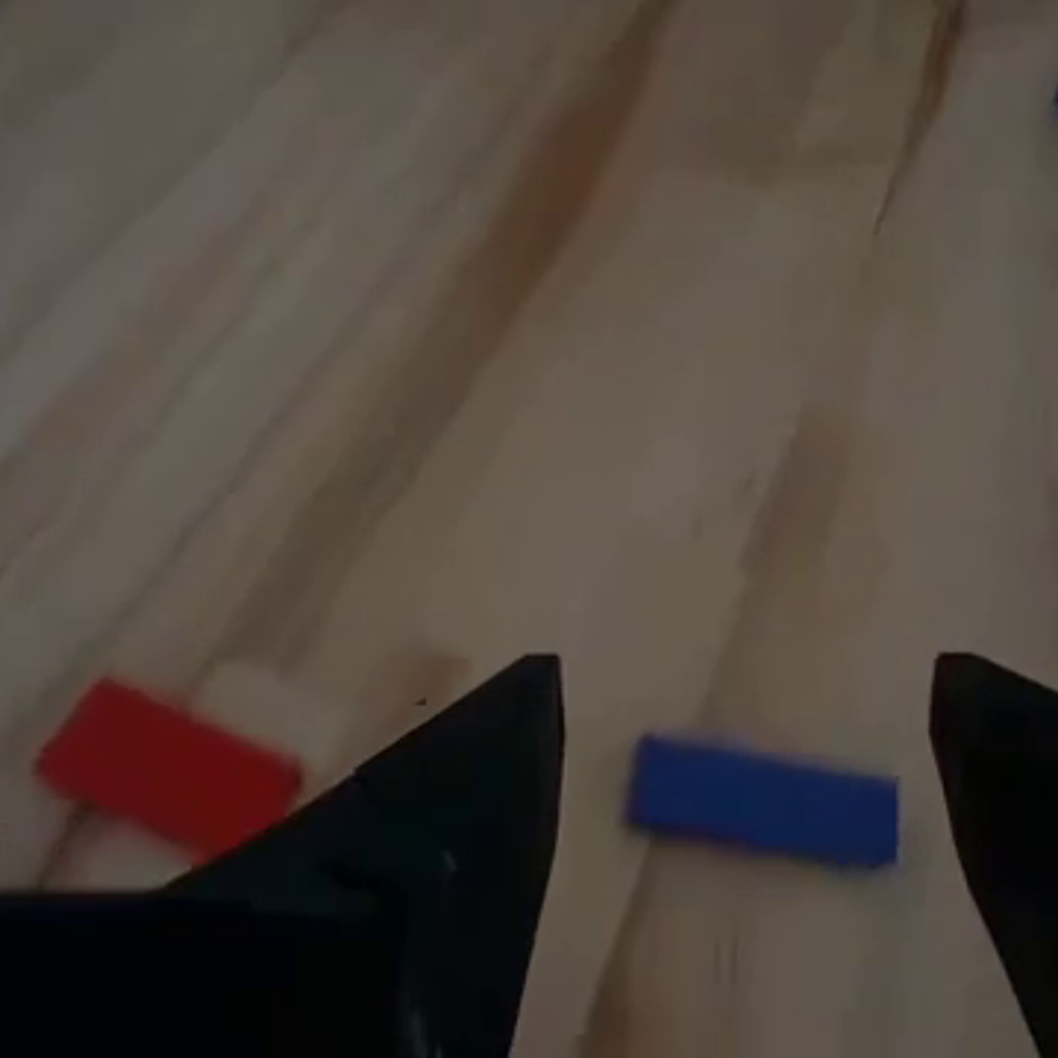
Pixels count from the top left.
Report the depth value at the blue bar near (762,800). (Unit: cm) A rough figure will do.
26cm

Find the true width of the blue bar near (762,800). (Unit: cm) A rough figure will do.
3cm

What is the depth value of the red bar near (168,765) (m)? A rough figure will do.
0.24m

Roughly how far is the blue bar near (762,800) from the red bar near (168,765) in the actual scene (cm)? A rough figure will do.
16cm

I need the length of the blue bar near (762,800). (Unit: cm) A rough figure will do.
8cm

